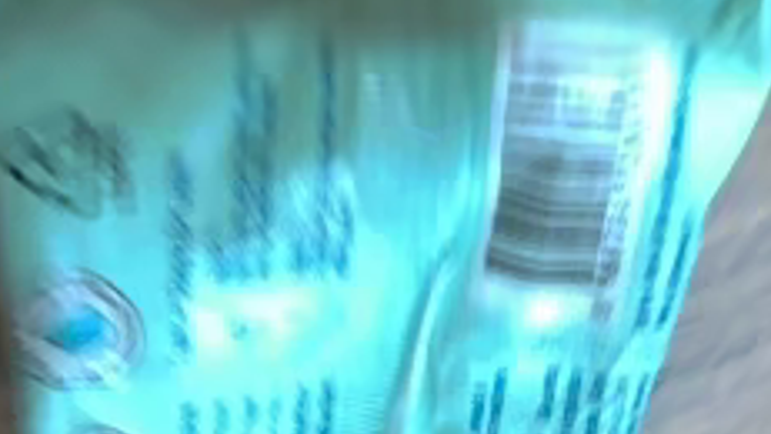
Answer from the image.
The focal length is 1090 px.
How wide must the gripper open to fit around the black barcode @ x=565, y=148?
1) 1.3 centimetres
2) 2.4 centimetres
1
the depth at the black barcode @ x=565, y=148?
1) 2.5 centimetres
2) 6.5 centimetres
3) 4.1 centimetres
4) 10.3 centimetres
4
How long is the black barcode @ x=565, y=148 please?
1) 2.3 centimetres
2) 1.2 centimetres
1
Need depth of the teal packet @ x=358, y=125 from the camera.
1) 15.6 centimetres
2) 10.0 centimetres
2
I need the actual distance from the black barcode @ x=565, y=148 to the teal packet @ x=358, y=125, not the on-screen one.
2.0 centimetres
